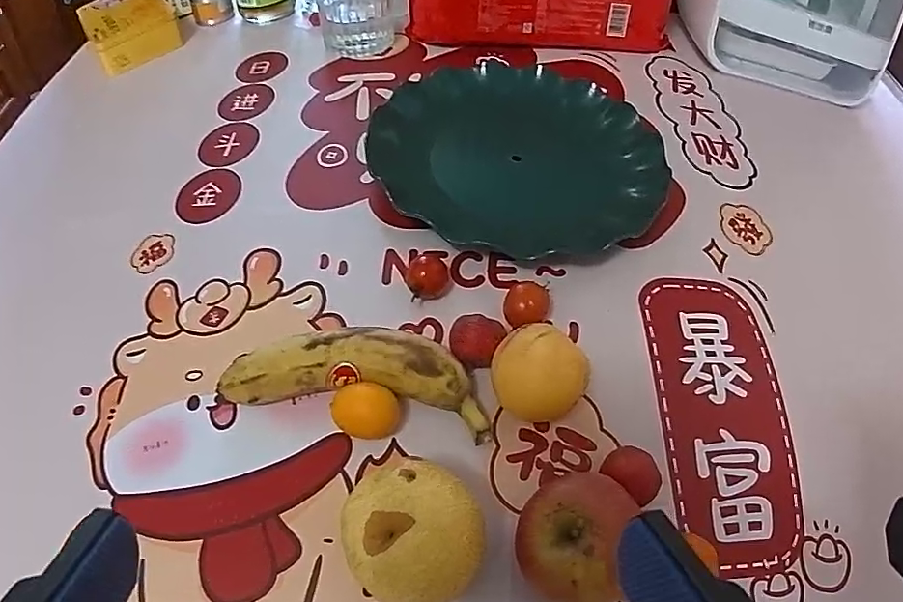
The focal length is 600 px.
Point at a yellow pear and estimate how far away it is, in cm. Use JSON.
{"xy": [414, 534], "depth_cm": 24.6}
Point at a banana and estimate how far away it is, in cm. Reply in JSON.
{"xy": [302, 364], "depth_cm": 32.7}
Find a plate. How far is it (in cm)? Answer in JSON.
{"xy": [527, 164], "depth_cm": 43.8}
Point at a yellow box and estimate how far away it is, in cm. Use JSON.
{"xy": [130, 24], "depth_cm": 57.1}
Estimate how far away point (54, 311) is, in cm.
40.4
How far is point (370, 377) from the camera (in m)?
0.327
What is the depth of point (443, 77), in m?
0.483
